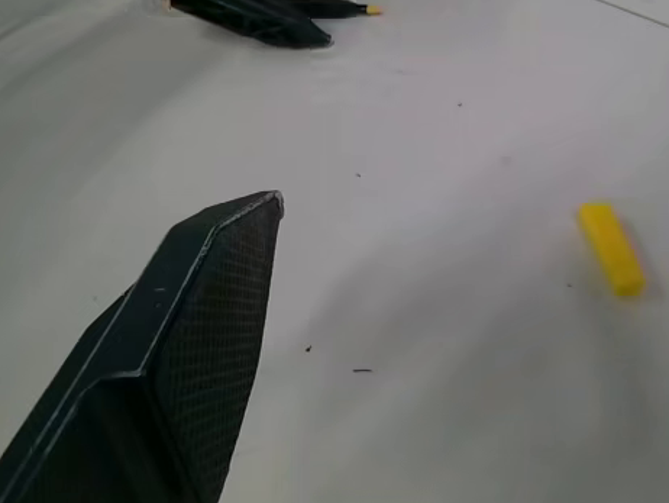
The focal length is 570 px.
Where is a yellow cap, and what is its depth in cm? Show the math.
Pixel: (600, 223)
Edges: (589, 203), (636, 294)
Apparent span = √((636 - 589)² + (294 - 203)²) = 102 px
Actual span ≈ 3.5 cm
Distance from the camera = focal length · actual span / apparent span = 570 · 3.5 / 102 = 19.6 cm
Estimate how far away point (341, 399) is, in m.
0.17
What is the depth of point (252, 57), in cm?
30.4
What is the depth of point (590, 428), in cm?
15.6
